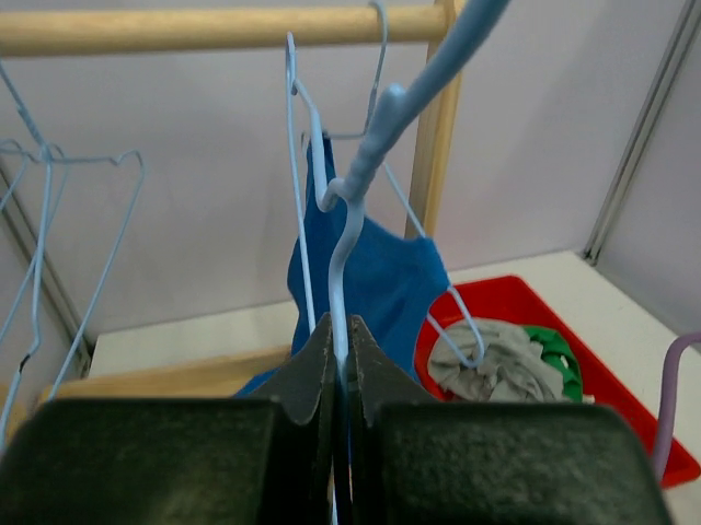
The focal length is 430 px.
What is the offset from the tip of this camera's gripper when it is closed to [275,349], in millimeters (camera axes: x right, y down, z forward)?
(-130, 124, 587)

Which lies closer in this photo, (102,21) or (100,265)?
(102,21)

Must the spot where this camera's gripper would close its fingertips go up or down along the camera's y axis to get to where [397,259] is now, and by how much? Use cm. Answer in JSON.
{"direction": "up", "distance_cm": 2.5}

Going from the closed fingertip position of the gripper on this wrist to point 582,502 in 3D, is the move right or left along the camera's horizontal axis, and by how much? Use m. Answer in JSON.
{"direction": "right", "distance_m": 0.018}

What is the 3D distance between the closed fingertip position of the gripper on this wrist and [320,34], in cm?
27.4

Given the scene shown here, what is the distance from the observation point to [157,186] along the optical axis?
693 mm

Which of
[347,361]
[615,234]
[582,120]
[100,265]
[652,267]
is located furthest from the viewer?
[615,234]

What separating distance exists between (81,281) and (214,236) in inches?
9.69

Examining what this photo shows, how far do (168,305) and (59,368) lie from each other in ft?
0.679

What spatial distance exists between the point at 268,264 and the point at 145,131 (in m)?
0.324

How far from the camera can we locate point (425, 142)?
1.391 feet

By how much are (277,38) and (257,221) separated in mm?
480

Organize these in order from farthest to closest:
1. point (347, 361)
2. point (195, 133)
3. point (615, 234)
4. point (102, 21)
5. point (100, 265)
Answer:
point (615, 234) > point (100, 265) > point (195, 133) > point (102, 21) > point (347, 361)

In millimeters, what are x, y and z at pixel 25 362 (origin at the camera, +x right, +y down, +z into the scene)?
(-477, 141, 617)

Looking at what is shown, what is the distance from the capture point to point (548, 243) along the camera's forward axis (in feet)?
3.458

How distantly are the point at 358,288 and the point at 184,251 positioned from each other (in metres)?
0.438

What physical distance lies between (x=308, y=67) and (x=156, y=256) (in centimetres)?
42.2

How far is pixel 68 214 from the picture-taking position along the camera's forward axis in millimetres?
679

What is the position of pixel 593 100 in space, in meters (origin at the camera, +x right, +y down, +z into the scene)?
(0.480, -0.332, 0.841)

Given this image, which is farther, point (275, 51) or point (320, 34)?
point (275, 51)

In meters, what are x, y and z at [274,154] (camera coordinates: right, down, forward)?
(-0.131, -0.189, 0.718)

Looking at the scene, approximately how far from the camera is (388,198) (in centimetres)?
83.9

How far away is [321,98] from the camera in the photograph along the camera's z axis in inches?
27.06

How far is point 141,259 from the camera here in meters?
0.762

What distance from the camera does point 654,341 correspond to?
82.8 cm

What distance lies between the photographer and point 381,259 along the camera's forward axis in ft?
1.344

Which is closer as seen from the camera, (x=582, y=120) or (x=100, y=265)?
(x=100, y=265)
